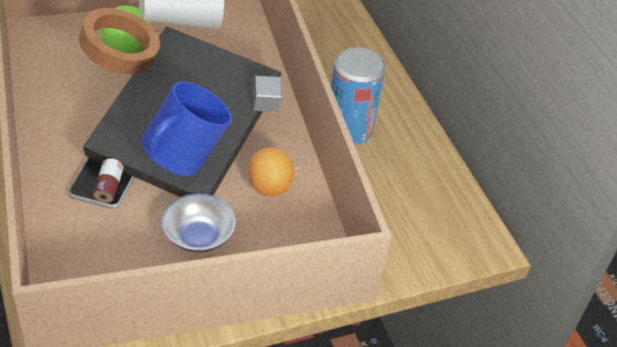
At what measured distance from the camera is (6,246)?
1.125 meters

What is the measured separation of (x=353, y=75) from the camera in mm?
1205

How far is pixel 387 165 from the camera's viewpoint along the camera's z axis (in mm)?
1274

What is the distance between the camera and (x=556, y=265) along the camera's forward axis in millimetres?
1316

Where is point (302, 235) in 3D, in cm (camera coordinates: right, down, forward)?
(-0.8, 7.7, 117.4)

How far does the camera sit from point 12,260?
3.169ft

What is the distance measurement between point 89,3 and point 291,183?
0.468 m

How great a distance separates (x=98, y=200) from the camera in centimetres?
117.2

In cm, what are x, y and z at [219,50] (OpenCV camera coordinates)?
(-12.1, -16.7, 129.1)

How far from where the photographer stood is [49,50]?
1367 mm

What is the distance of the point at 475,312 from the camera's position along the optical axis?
158.4 cm

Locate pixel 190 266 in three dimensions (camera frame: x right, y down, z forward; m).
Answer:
(-0.122, 0.097, 0.982)

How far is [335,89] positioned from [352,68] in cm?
4.0

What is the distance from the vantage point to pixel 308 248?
39.83 inches
